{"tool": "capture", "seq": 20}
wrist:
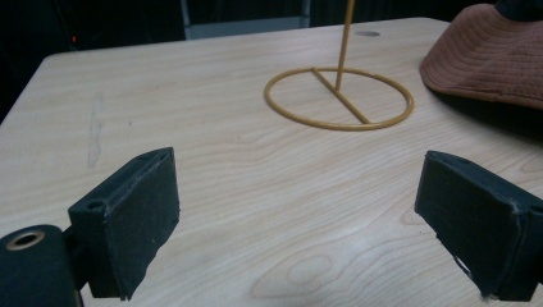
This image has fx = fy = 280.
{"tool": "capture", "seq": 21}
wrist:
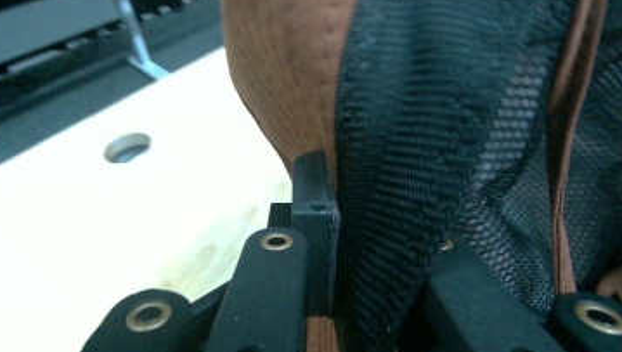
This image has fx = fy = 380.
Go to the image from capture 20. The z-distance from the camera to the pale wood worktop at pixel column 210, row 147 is 23.2cm.
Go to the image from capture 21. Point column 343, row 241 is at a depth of 8.5cm.
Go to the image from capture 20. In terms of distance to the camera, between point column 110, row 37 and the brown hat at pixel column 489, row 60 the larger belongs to point column 110, row 37.
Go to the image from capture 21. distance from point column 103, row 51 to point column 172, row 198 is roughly 185.7cm
